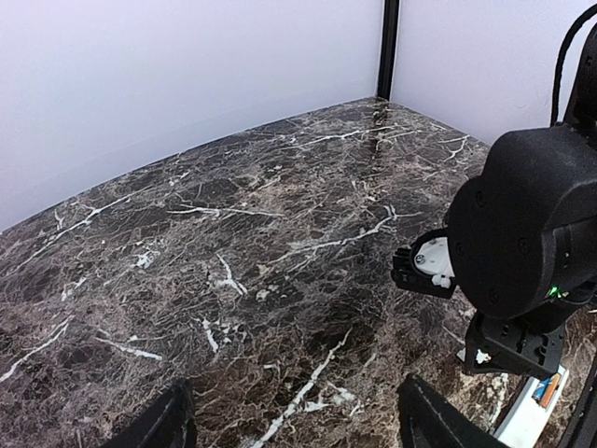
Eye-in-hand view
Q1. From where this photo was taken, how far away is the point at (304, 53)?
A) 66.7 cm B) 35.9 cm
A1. A

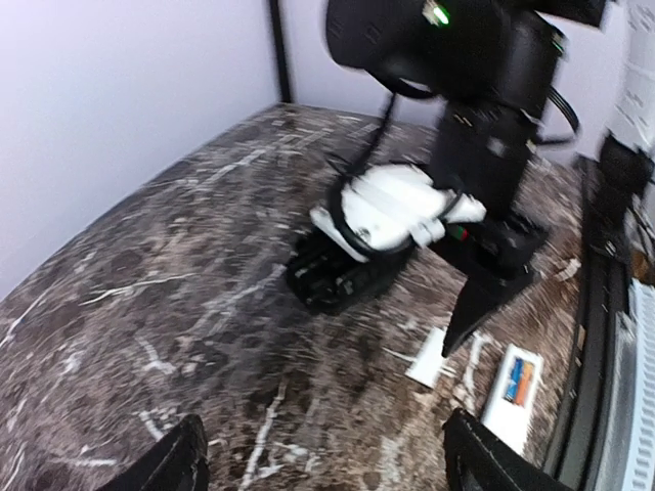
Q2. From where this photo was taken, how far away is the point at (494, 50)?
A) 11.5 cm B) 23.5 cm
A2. A

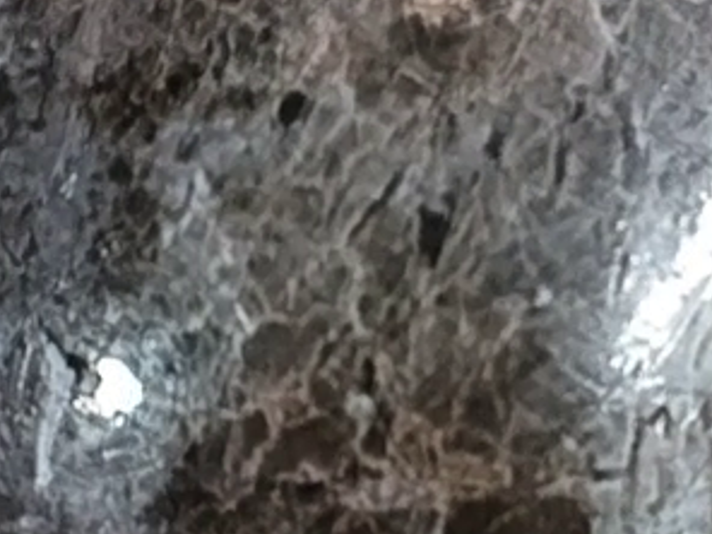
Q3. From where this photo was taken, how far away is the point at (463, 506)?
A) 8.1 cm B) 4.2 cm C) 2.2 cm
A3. A

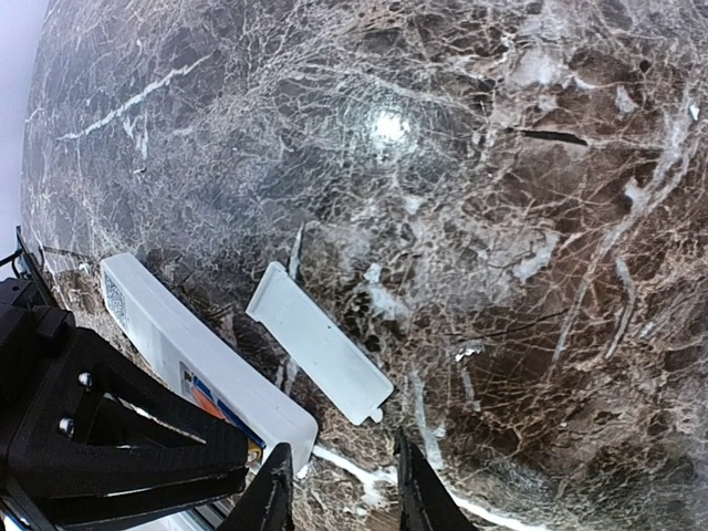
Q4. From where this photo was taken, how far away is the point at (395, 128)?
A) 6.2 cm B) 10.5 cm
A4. B

